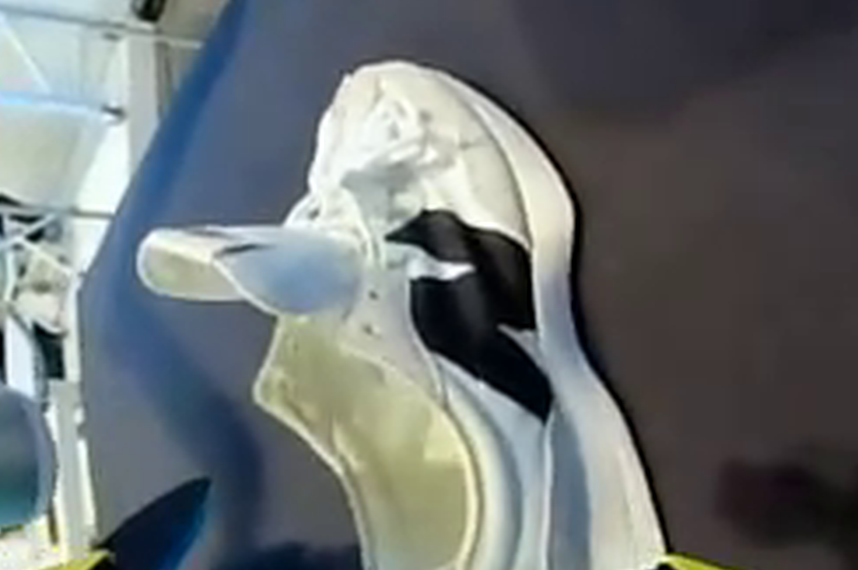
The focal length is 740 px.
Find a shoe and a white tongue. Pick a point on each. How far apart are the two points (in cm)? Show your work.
Shoe: at (432, 368), depth ≈ 25.8 cm
White tongue: at (281, 271), depth ≈ 25.6 cm
Gap in the image plane ≈ 6.2 cm
Depth gap = 25.8 - 25.6 = 0.2 cm
Total distance = sqrt(gap in the image plane^2 + depth gap^2) = sqrt(6.2^2 + 0.2^2) = 6.2 cm
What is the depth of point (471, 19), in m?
0.383
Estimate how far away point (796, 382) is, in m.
0.231
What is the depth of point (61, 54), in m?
3.336
